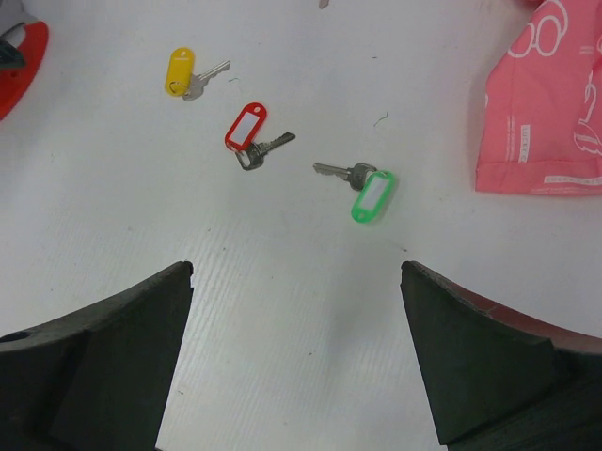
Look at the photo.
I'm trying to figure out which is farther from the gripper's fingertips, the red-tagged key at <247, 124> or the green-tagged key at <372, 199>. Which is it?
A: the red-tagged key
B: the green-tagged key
A

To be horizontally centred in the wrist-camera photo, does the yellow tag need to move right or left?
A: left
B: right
B

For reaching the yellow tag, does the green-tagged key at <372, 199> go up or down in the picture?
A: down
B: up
B

